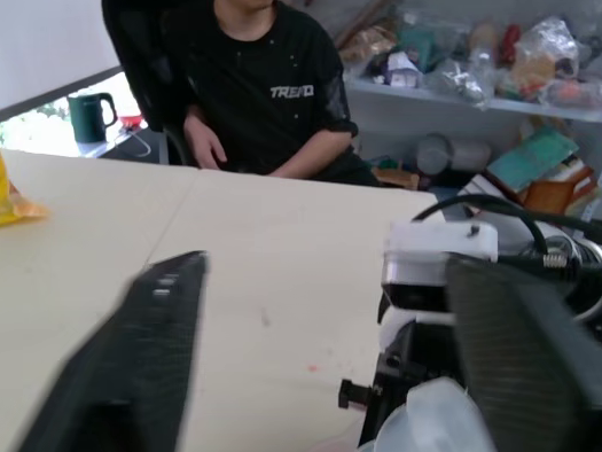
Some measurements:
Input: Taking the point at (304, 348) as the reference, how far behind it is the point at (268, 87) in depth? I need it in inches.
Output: Approximately 23 inches
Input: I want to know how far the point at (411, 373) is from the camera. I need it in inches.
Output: Approximately 8 inches
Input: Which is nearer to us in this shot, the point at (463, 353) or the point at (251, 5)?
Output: The point at (463, 353)
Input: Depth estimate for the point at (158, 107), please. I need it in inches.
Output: Approximately 41 inches
